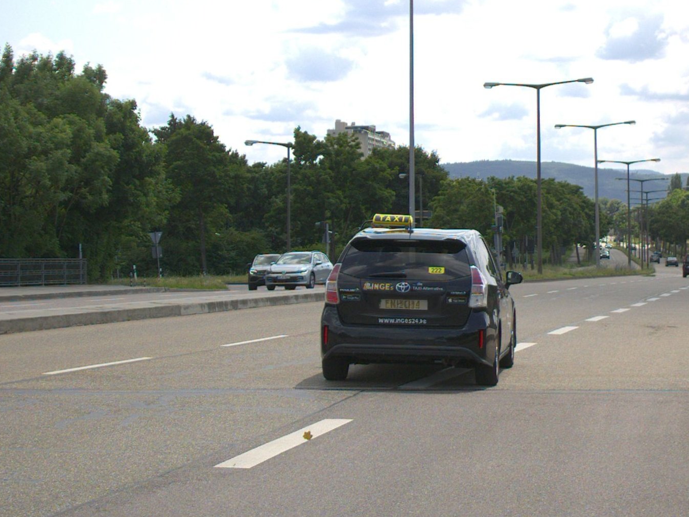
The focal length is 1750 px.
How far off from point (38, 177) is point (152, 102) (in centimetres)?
586

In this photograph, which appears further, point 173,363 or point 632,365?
point 632,365

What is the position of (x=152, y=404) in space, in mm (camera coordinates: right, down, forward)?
(-1652, 1250, 15120)

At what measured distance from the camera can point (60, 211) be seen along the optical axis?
225 ft

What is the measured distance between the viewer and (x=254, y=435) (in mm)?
13116

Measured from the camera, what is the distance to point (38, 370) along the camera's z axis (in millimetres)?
18436

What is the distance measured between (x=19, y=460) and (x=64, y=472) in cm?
53

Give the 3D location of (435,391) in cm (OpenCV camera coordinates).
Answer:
(87, 126, 1677)

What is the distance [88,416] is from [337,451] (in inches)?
107

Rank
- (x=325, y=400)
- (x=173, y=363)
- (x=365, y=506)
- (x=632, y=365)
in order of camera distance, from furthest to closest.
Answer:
(x=632, y=365), (x=173, y=363), (x=325, y=400), (x=365, y=506)

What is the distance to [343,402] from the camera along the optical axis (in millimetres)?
15632

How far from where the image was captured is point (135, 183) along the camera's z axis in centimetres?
7222

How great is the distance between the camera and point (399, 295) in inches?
640

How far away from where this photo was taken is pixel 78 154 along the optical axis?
64569 mm

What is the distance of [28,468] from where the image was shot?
11.1m

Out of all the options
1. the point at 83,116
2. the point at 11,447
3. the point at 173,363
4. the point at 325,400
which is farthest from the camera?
the point at 83,116

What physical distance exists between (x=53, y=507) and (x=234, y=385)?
23.7 feet

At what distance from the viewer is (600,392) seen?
17.0 m

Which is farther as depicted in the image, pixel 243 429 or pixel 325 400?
pixel 325 400

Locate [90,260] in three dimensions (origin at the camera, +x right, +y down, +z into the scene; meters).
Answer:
(-10.73, 0.10, 73.91)

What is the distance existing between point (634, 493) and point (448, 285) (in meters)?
5.91

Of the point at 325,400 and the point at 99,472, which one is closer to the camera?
the point at 99,472

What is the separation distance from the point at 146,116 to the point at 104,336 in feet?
161
